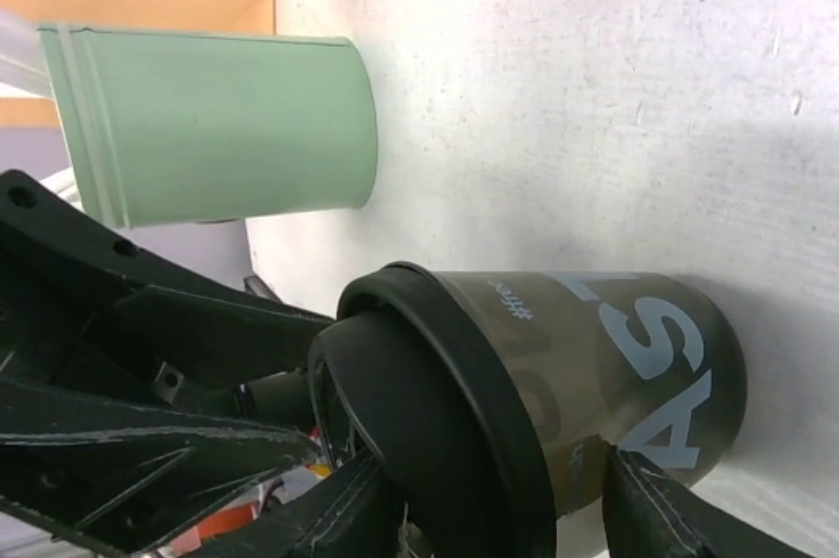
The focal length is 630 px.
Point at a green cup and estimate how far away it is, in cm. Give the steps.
Position in the image: (193, 126)
Edge pixels: (63, 125), (375, 125)
Size in pixels = 375 - 63 = 312 px
Real size ≈ 15.4 cm
Depth = focal length * real size / size in pixels = 630 * 15.4 / 312 = 31.1 cm
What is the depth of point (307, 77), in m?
0.35
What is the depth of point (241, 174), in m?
0.34
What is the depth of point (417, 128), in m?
0.33
